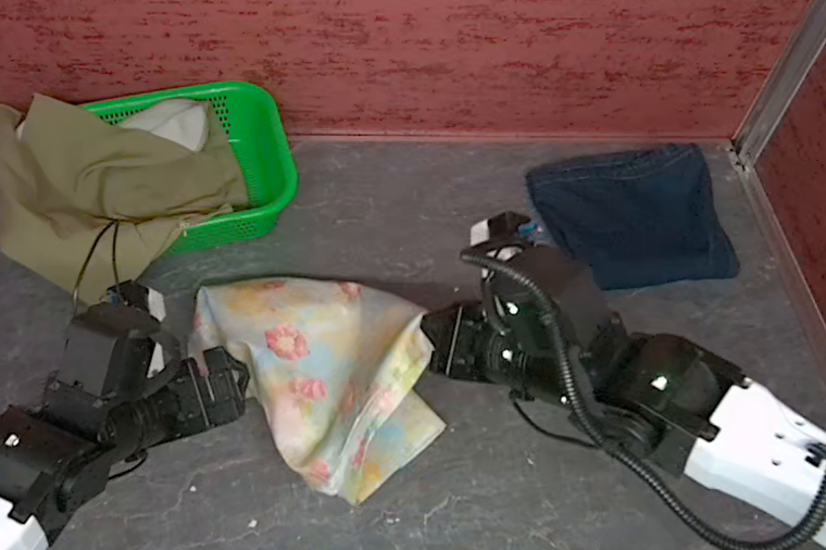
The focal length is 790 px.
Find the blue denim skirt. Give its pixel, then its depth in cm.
(620, 217), 112.5 cm
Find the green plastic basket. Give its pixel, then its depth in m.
(258, 132), 1.186 m
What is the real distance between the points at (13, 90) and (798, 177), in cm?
117.9
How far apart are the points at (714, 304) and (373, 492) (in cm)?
53.5
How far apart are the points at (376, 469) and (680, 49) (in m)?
0.740
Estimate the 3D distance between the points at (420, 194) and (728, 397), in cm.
70.0
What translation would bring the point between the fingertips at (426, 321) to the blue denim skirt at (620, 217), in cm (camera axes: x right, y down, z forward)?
31.7, -9.7, 37.1
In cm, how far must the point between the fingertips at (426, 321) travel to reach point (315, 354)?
18.9
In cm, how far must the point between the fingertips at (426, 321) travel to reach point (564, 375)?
22.8
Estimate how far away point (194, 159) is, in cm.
117.8
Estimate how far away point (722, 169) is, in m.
1.222
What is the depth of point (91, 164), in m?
1.155
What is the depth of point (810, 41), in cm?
110.3
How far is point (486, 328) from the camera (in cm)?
65.2
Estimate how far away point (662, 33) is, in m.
1.122
